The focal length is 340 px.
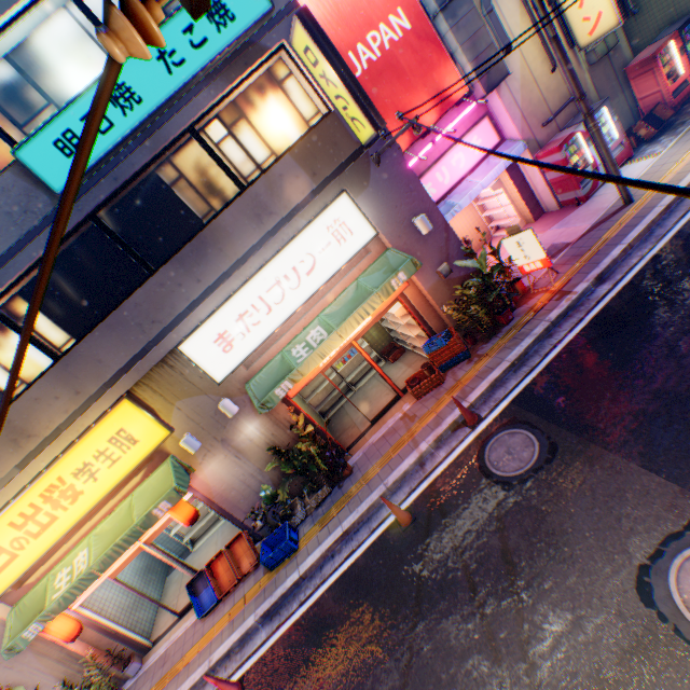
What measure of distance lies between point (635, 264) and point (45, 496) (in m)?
14.6

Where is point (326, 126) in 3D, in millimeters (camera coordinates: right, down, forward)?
(-429, -4964, 7844)

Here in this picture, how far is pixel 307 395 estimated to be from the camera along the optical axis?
40.8 feet

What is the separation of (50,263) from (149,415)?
787 centimetres

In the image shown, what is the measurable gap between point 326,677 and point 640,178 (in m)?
14.4

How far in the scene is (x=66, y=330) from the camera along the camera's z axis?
309 inches

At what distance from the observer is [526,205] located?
1238cm

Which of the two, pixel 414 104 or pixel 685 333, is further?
pixel 414 104

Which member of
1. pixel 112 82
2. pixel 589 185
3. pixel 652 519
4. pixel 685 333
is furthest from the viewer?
pixel 589 185

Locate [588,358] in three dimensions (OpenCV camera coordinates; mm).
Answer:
(4952, 275, 7027)

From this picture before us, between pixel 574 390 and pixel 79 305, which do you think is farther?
pixel 79 305

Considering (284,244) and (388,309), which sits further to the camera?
(388,309)

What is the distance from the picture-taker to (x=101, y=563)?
303 inches

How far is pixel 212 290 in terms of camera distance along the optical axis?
789 centimetres

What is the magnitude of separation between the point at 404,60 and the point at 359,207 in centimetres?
474

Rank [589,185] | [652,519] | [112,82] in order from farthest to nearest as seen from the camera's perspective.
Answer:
[589,185] → [652,519] → [112,82]

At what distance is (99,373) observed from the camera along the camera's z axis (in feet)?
25.0

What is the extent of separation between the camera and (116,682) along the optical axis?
9.15m

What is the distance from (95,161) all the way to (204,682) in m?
11.3

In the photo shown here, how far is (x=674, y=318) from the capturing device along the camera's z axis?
20.9 feet

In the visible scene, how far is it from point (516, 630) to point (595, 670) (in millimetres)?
915

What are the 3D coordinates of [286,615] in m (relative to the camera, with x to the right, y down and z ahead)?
(-1.27, 5.85, 7.47)

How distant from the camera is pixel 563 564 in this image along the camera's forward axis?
4.83 metres
